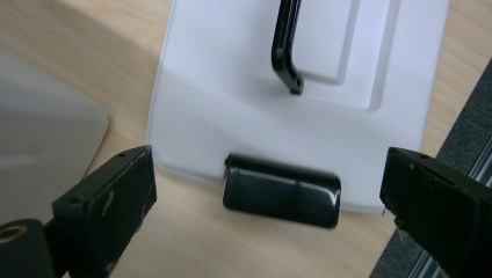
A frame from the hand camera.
how wide the black latch is in centimeters? Format: JSON Answer: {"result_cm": 3}
Please, the length of the black latch in centimeters? Format: JSON Answer: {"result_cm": 7}
How far is the black latch from me, looking through this camera in centimeters? Format: JSON Answer: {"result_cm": 14}
